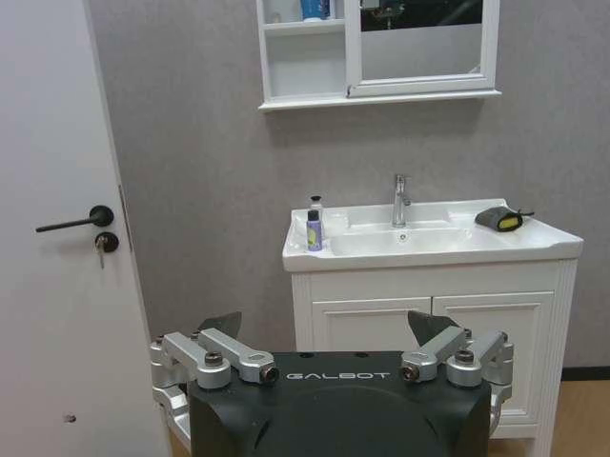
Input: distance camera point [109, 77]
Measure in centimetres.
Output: Close to 127.8 cm.
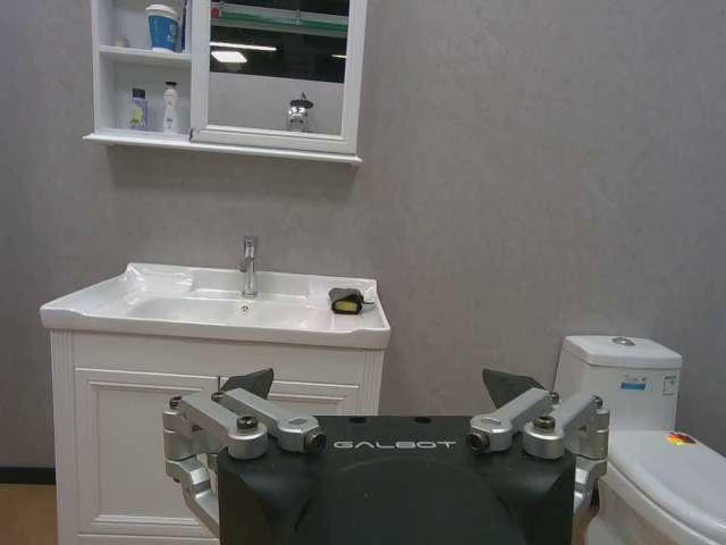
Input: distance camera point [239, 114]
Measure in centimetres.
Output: Close to 129.8 cm.
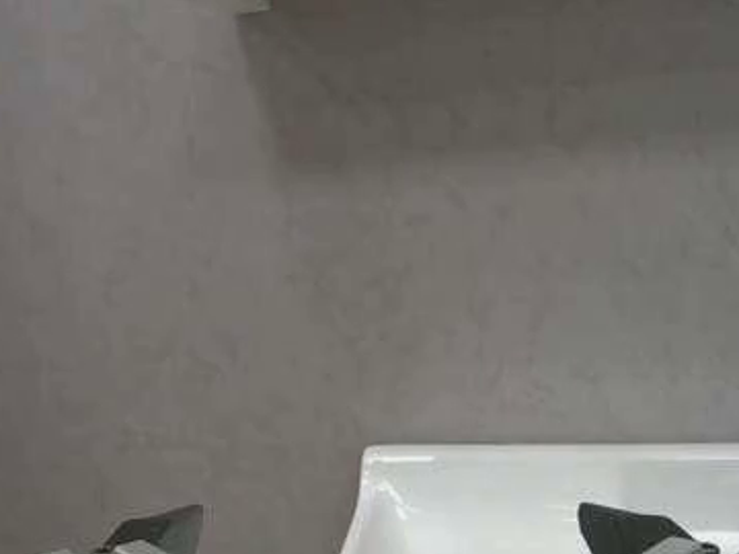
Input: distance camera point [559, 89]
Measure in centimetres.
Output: Close to 60.6 cm.
